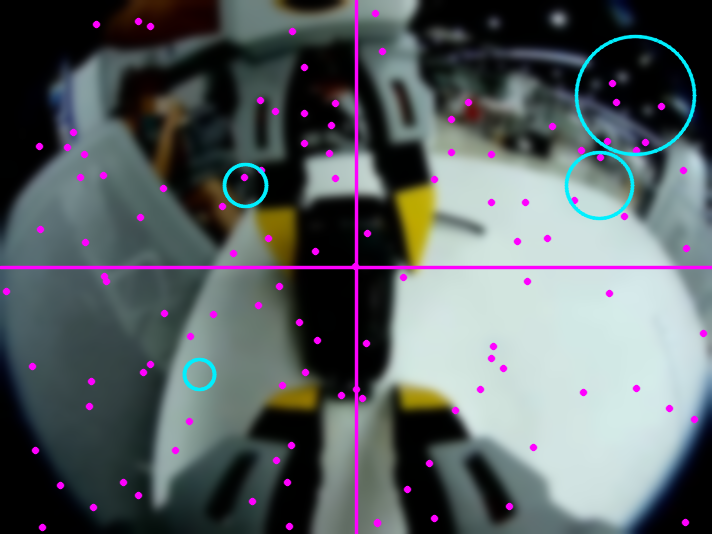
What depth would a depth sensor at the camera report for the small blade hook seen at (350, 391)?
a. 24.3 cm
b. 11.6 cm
b
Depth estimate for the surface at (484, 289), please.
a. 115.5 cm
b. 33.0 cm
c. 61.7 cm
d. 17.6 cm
d
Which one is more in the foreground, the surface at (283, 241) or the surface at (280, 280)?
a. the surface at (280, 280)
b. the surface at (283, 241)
b
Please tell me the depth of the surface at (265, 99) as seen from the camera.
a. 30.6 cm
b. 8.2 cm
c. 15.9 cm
b
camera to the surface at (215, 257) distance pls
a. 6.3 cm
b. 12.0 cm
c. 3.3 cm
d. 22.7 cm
d
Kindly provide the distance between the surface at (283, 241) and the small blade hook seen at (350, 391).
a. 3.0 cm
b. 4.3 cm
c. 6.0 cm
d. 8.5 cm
d
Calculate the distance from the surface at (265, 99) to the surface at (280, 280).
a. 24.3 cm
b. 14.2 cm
b
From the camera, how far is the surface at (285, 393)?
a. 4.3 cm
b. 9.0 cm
b
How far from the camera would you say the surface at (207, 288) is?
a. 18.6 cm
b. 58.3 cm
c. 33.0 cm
a
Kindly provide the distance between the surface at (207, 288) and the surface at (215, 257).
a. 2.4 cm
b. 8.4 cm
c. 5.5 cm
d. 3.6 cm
c
